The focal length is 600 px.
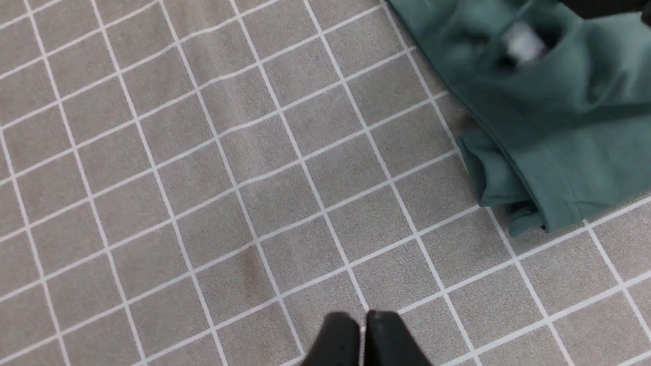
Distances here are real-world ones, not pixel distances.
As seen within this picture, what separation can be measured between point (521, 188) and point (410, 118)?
0.290ft

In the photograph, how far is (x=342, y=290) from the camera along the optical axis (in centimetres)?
37.5

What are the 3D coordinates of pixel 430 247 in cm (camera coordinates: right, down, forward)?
(6.6, 4.0, 37.3)

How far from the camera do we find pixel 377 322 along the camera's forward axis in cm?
11.0

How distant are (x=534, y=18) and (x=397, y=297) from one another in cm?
18.5

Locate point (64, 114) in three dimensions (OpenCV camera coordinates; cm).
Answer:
(-18.5, -4.9, 44.1)

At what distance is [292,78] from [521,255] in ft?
0.630

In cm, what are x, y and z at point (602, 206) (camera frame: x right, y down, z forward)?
(16.3, 1.4, 35.1)

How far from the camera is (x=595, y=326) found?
0.346 m

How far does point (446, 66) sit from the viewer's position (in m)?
0.382

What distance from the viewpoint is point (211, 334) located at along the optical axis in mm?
381

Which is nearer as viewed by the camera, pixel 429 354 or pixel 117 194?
pixel 429 354

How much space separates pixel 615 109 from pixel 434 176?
0.113 meters

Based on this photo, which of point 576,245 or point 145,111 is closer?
point 576,245

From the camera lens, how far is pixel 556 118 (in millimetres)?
353

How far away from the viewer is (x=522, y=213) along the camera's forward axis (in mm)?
354

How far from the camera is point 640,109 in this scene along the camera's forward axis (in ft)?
1.147

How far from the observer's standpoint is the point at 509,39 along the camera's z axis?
0.354 meters

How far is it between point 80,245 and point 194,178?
0.088 m

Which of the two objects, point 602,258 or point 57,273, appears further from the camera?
point 57,273

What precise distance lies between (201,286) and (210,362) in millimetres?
48
